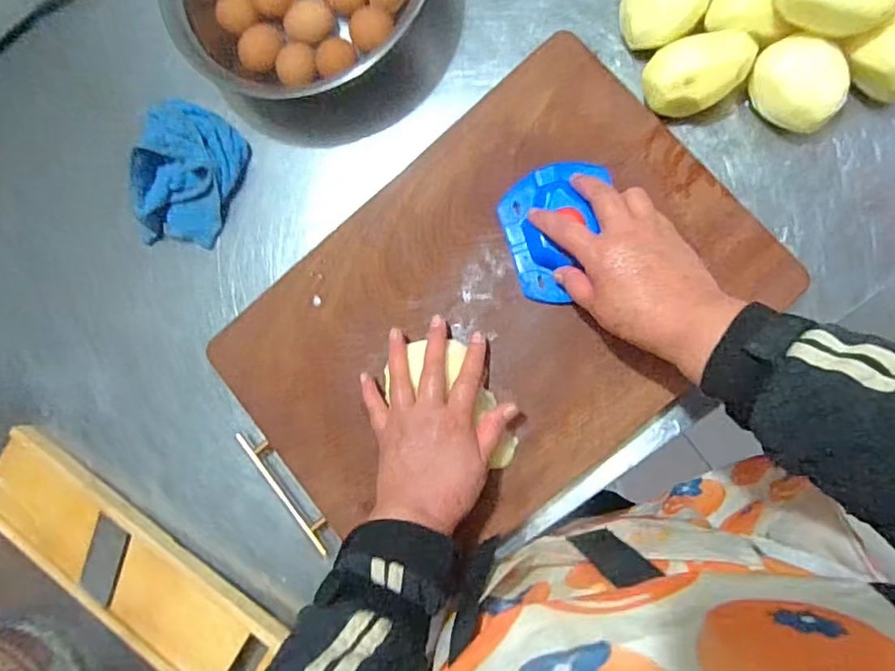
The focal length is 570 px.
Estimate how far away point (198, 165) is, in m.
0.584
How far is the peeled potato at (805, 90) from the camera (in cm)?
50.9
